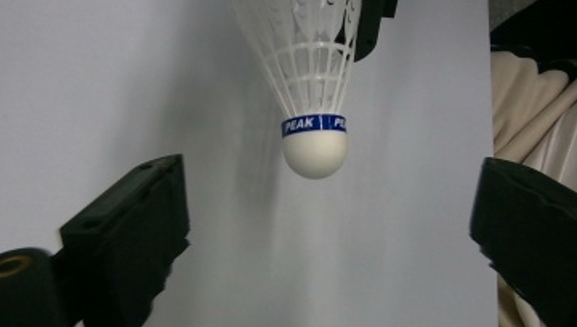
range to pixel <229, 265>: 21.1 centimetres
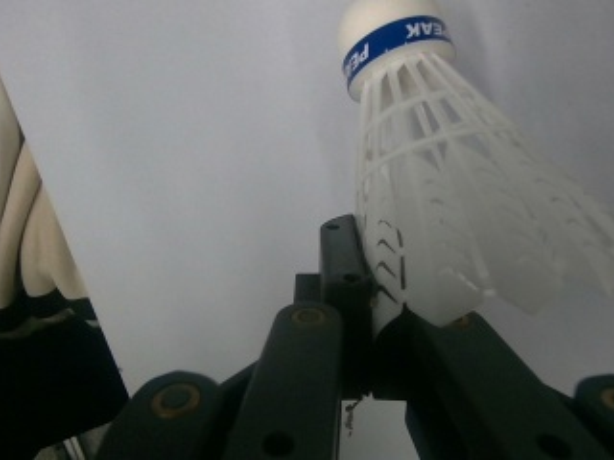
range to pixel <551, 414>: 5.0 centimetres
